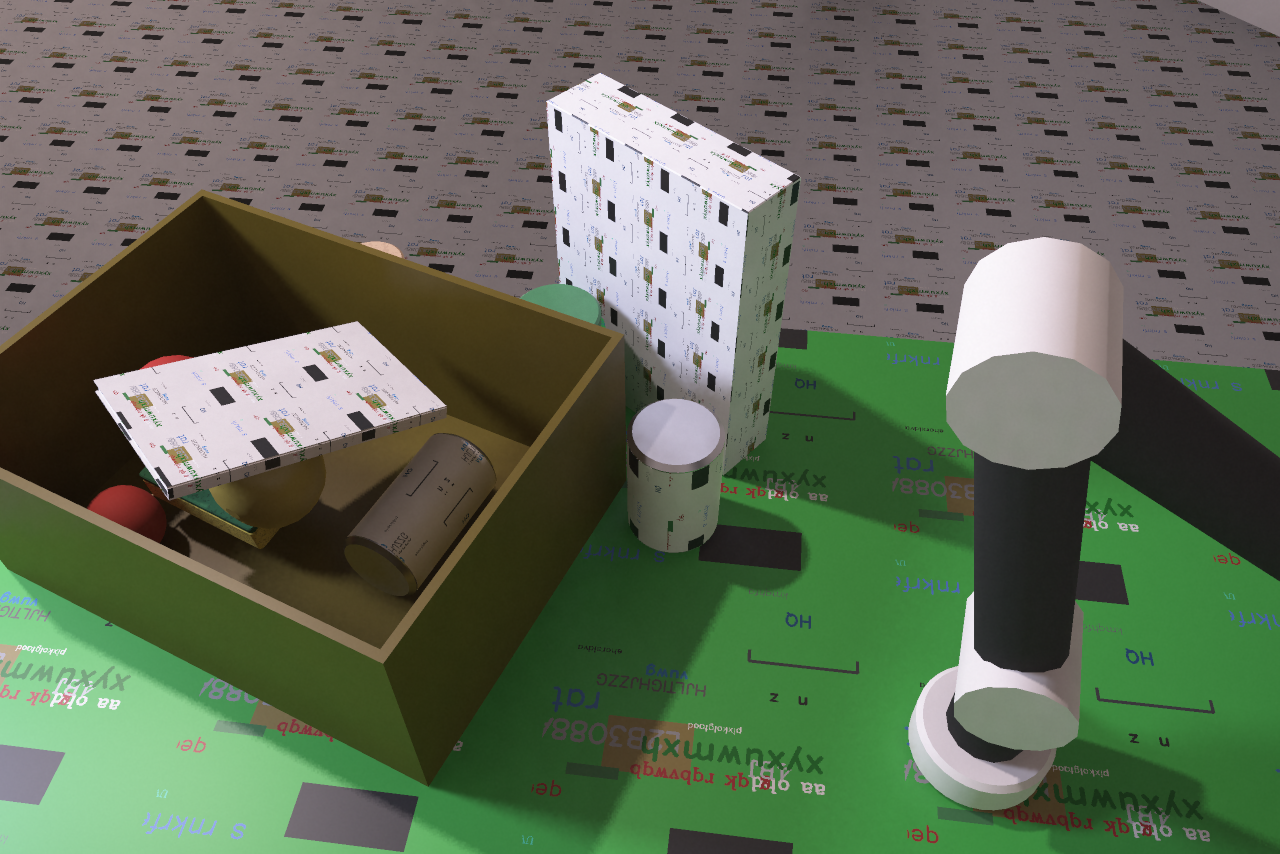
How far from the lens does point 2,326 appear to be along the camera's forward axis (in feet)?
7.66

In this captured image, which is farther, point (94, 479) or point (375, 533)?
point (94, 479)

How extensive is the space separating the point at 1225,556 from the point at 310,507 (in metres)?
0.72

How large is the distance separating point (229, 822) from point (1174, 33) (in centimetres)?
344.2

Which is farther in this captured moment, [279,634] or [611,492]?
[611,492]

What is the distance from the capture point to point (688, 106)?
9.589ft

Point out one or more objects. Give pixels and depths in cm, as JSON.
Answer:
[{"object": "box", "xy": [675, 250], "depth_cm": 77.5}, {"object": "book", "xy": [264, 406], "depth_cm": 74.4}]

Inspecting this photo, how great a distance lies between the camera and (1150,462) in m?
0.50

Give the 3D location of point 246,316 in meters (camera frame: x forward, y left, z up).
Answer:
(0.985, 0.367, 0.103)

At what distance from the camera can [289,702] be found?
0.73 metres

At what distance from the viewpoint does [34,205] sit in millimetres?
2625

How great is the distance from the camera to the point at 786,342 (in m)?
1.01

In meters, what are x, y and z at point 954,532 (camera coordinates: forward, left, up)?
(0.864, -0.257, -0.086)

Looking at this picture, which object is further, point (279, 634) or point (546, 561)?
point (546, 561)

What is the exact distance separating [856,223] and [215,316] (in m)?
1.91

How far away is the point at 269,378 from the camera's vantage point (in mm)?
773

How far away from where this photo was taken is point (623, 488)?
2.933 ft

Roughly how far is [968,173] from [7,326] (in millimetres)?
2315
